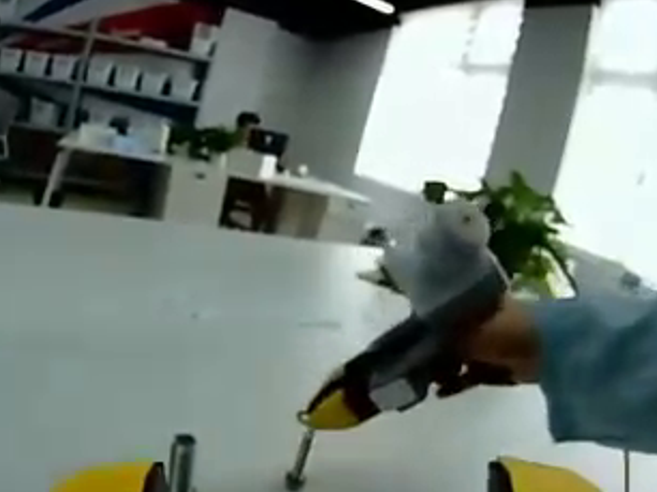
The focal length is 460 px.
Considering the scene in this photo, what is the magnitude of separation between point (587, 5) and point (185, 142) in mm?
3286

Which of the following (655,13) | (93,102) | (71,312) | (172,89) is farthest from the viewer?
(172,89)

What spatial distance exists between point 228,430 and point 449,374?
0.235 m

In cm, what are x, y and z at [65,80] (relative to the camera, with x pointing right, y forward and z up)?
(-309.8, 447.8, 199.4)

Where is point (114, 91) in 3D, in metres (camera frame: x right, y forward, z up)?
(-2.563, 4.831, 1.890)

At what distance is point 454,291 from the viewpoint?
28.4cm

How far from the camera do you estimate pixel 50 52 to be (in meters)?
4.389

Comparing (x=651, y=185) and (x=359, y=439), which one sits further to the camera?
(x=651, y=185)

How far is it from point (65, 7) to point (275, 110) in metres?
3.174

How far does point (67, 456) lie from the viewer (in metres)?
0.303

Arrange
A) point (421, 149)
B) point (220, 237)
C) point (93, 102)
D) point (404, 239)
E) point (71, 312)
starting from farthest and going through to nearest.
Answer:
point (93, 102) > point (421, 149) > point (220, 237) > point (71, 312) > point (404, 239)

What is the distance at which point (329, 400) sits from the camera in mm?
332

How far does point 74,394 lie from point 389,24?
16.982 feet

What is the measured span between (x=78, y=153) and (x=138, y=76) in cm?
129.5

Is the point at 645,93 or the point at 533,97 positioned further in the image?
the point at 533,97

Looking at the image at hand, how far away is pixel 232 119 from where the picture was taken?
5.602 meters

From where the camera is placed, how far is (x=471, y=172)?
3495mm

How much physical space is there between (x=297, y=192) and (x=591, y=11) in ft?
9.044

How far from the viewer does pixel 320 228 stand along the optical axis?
350.5 centimetres

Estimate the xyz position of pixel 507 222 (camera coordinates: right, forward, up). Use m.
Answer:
(0.435, 1.044, 0.060)

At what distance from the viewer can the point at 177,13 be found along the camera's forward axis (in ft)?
16.601

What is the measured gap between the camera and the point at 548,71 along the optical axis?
2823mm

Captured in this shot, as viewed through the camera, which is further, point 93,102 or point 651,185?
point 93,102
